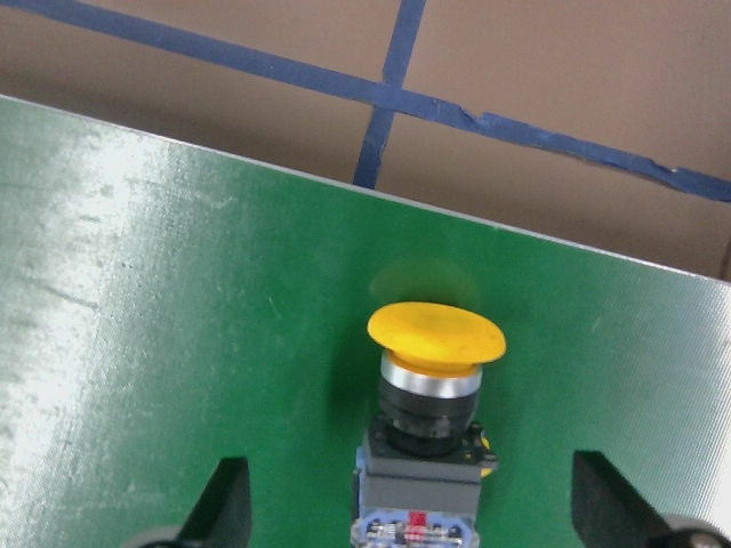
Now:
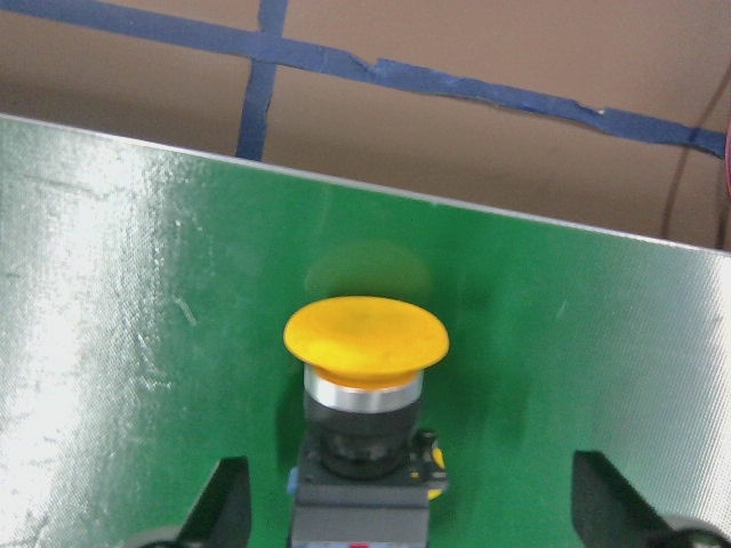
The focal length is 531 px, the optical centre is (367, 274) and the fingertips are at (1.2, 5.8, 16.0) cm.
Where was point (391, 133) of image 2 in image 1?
[489, 176]
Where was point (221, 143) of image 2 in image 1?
[339, 174]
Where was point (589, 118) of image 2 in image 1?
[663, 175]
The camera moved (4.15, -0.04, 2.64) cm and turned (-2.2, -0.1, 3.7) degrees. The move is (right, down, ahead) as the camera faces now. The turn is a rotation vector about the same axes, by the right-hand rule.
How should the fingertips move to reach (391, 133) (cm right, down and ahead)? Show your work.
In image 1: (489, 176)
Lens distortion: small
Corrected for the turn = (489, 176) rotated by (2.2, 0.1, -3.7) degrees = (484, 147)
Disparity in x = 484 - 391 = 93 px
Pixels from centre = 484 - 367 = 117 px
Depth = (focal length · move right - pixels from centre · move ahead) / disparity = (531 · 4.15 - 117 · 2.64) / 93 = (2203.65 - 308.88) / 93 = 1894.77 / 93 = 20.4 cm
Right of the camera = (x - centre x) · depth / focal length = (391 - 367) · 20.4 / 531 = 0.9 cm
Down from the camera = (y - centre y) · depth / focal length = (133 - 274) · 20.4 / 531 = -5.4 cm
Offset = (right, down, depth) - fingertips = (0.9, -5.4, 20.4) - (1.2, 5.8, 16.0) = (-0.3, -11.2, 4.4) cm
Is that point where the fingertips would close? no
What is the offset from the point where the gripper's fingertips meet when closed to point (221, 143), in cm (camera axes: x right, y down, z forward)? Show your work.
In image 1: (339, 174)
Lens distortion: small
Corrected for the turn = (339, 174) rotated by (2.2, 0.1, -3.7) degrees = (333, 155)
Disparity in x = 333 - 221 = 112 px
Pixels from centre = 333 - 367 = -34 px
Depth = (focal length · move right - pixels from centre · move ahead) / disparity = (531 · 4.15 - (-34) · 2.64) / 112 = (2203.65 - (-89.76)) / 112 = 2293.41 / 112 = 20.5 cm
Right of the camera = (x - centre x) · depth / focal length = (221 - 367) · 20.5 / 531 = -5.6 cm
Down from the camera = (y - centre y) · depth / focal length = (143 - 274) · 20.5 / 531 = -5.1 cm
Offset = (right, down, depth) - fingertips = (-5.6, -5.1, 20.5) - (1.2, 5.8, 16.0) = (-6.8, -10.9, 4.5) cm
Is that point where the fingertips would close? no
